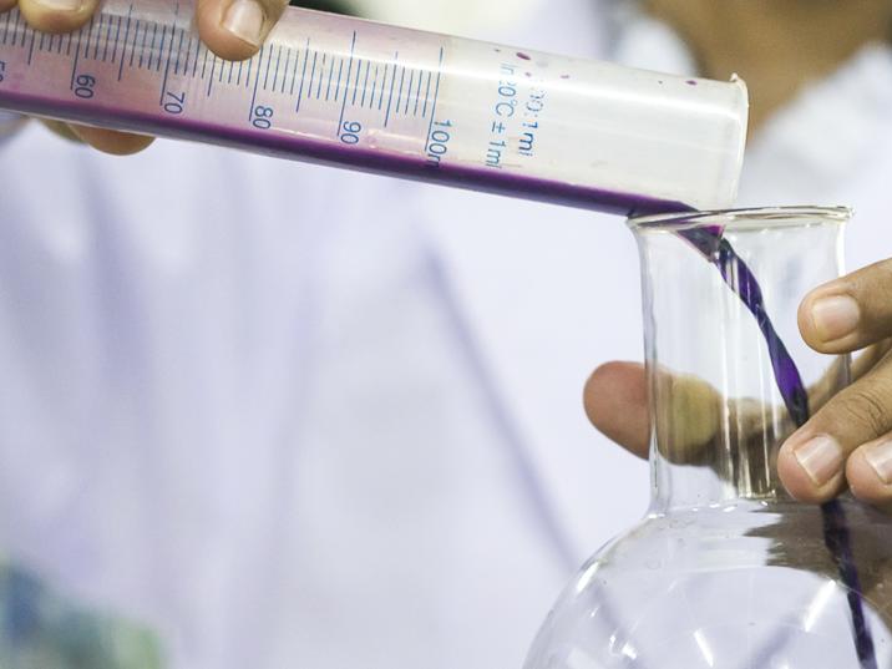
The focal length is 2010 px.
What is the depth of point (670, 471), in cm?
46.4
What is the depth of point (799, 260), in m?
0.456
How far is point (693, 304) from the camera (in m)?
0.456
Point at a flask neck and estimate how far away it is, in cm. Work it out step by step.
Position in the image: (730, 355)
Edges: (708, 505), (750, 226)
Size in the image = sqrt((750 - 708)^2 + (505 - 226)^2) = 282 px
Actual size ≈ 6.4 cm
Depth = focal length * actual size / size in the image = 2010 * 6.4 / 282 = 45.6 cm
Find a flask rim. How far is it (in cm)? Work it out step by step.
Position in the image: (746, 219)
Edges: (627, 222), (854, 214)
Size in the image = sqrt((854 - 627)^2 + (222 - 214)^2) = 227 px
Actual size ≈ 5.0 cm
Depth = focal length * actual size / size in the image = 2010 * 5.0 / 227 = 44.3 cm
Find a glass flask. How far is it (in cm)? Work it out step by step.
Position in the image: (736, 500)
Edges: (703, 216), (789, 668)
Size in the image = sqrt((789 - 703)^2 + (668 - 216)^2) = 460 px
Actual size ≈ 10.4 cm
Depth = focal length * actual size / size in the image = 2010 * 10.4 / 460 = 45.4 cm
